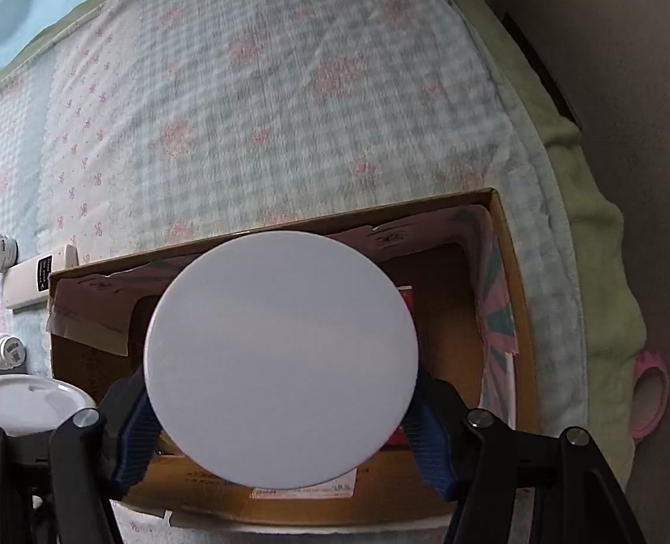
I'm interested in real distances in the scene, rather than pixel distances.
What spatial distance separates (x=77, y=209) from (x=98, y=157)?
0.066 m

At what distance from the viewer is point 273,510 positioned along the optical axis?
0.582 ft

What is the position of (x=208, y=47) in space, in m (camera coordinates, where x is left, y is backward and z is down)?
(0.133, -0.331, -0.251)

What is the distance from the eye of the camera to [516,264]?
0.164 meters

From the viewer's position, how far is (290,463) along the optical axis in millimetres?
73

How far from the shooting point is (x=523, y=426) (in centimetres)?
16.1

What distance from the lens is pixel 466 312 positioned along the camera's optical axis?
0.249m

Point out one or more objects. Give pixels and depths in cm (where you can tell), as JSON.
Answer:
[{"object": "box", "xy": [509, 262], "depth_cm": 16.8}, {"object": "wall", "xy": [636, 85]}]

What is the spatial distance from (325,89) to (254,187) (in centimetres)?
11.2

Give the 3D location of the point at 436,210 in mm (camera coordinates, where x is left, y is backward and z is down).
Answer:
(-54, -186, -32)

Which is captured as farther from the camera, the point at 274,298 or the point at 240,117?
the point at 240,117

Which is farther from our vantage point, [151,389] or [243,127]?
[243,127]

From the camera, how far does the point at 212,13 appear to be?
34.0 cm

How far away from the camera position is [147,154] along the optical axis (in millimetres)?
325

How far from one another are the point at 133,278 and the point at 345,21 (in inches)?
12.47

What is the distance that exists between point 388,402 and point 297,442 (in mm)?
23

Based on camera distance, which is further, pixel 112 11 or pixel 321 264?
pixel 112 11

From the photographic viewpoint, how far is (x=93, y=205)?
332mm
